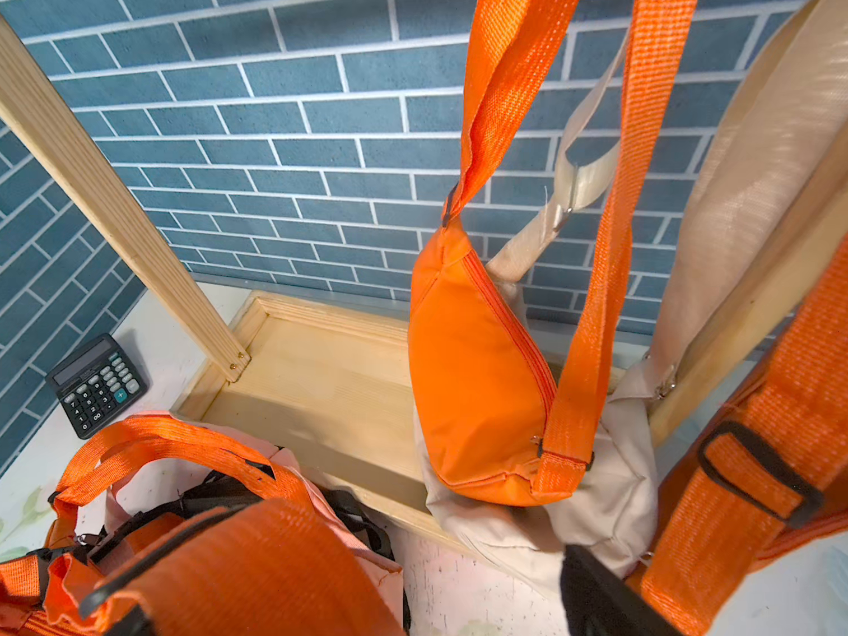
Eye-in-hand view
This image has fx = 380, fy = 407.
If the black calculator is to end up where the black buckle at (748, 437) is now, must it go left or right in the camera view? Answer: Right
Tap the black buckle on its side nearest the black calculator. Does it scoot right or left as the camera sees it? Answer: Right
